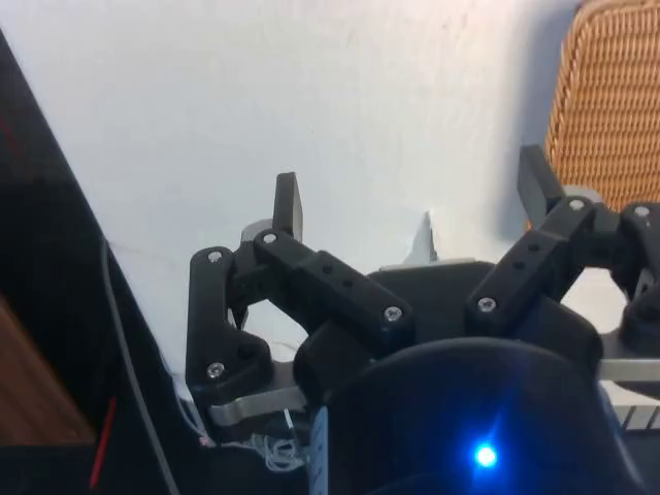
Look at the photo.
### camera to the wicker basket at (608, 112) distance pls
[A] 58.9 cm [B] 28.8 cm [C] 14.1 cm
A

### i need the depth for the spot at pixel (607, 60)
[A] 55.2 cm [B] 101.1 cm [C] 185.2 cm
A

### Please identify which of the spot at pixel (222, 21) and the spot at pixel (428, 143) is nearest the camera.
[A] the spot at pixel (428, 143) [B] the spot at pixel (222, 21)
B

